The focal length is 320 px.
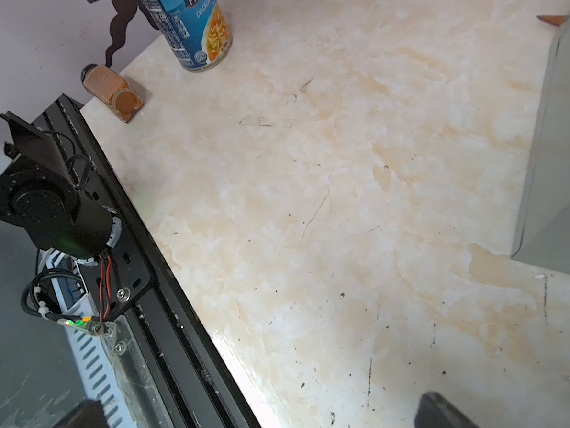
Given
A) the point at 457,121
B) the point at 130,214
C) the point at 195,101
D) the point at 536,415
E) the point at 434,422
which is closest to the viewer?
the point at 434,422

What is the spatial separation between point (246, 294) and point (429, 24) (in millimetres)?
342

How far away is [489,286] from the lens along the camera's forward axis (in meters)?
0.260

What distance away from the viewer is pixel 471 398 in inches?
9.20

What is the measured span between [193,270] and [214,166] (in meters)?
0.122

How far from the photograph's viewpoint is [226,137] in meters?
0.396

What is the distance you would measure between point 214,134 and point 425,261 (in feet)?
0.900

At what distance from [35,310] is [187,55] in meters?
0.357

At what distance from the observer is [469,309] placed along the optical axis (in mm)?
257

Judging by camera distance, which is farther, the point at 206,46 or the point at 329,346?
the point at 206,46

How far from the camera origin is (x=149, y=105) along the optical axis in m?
0.463

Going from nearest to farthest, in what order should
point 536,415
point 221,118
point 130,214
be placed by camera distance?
1. point 536,415
2. point 130,214
3. point 221,118

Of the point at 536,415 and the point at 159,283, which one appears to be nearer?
the point at 536,415

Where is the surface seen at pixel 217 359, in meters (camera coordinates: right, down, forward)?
(-0.064, 0.128, 0.293)

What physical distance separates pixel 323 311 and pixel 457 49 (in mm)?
289

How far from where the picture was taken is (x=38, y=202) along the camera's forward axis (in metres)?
0.259

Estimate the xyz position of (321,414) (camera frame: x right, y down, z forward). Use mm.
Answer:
(27, 148, 251)

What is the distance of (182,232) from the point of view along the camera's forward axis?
0.357 m

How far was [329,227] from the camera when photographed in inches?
12.31

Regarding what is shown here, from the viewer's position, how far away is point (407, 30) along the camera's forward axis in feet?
1.264

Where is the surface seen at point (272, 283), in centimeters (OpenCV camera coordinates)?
(-1.4, 6.2, 30.5)

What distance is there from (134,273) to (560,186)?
0.360m
